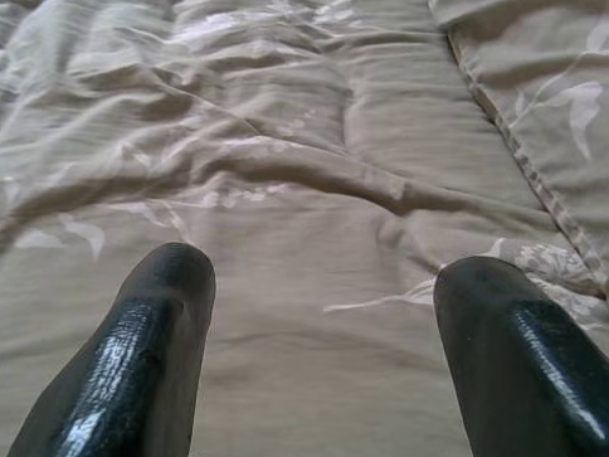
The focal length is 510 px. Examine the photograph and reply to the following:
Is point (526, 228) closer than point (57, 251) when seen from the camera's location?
No

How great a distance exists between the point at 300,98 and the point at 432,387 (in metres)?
0.253

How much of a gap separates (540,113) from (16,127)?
1.256ft

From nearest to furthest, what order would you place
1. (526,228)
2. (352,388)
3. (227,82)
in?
(352,388) < (526,228) < (227,82)

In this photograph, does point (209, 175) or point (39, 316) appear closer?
point (39, 316)

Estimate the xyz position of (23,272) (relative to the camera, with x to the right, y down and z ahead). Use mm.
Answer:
(-170, 27, 301)

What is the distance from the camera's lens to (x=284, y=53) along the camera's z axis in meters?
0.457

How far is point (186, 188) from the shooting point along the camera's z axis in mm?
352

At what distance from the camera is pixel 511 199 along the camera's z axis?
1.213 ft

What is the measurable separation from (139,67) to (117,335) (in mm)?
400

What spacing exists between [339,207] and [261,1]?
0.852 ft

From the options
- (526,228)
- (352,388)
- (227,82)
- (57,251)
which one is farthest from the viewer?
(227,82)

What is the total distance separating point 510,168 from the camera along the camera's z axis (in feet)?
1.285

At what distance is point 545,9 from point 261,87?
0.221 m

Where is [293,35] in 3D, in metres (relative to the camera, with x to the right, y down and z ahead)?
(-0.010, -0.176, 0.475)

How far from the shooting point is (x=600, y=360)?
0.216 feet

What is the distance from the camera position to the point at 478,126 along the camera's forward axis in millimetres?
421

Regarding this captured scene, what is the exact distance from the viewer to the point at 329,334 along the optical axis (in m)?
0.291

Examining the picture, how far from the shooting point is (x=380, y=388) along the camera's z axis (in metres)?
0.273

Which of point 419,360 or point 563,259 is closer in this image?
point 419,360

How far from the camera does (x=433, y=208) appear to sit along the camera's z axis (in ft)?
1.181

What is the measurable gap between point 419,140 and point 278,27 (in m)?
0.180

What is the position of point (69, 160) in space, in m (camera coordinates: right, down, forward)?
(-0.164, -0.047, 0.354)
